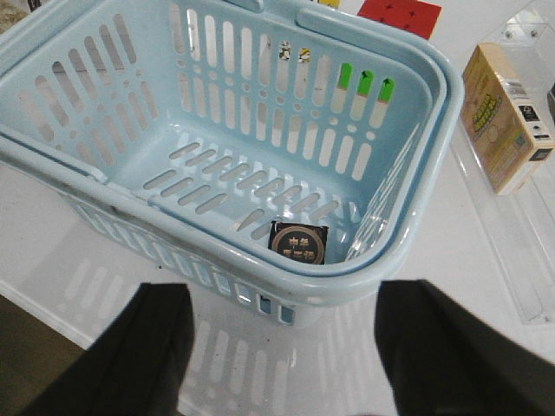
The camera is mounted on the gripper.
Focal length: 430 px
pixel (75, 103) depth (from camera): 15.1 inches
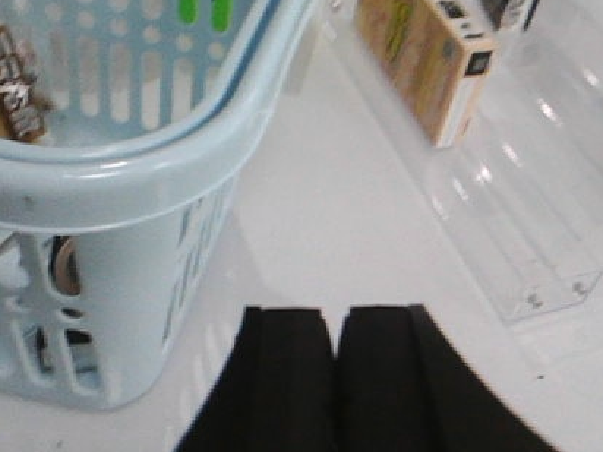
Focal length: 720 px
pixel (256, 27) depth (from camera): 10.1 inches
